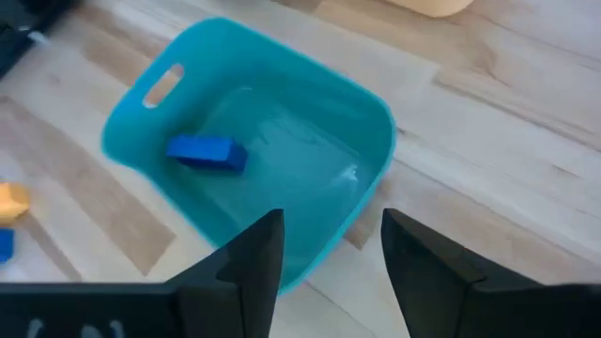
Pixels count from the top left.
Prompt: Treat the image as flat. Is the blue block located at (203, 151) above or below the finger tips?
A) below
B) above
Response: B

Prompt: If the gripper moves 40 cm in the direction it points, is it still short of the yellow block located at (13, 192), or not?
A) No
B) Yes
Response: A

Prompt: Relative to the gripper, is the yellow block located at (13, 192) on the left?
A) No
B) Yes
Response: B

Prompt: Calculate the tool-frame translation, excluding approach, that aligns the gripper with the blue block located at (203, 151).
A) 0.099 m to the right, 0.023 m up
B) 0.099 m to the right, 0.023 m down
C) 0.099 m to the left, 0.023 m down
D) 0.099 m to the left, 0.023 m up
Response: C

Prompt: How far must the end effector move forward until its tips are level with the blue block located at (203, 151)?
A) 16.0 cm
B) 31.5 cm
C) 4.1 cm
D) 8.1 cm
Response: A

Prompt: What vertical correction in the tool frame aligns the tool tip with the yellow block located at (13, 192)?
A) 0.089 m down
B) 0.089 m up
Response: A

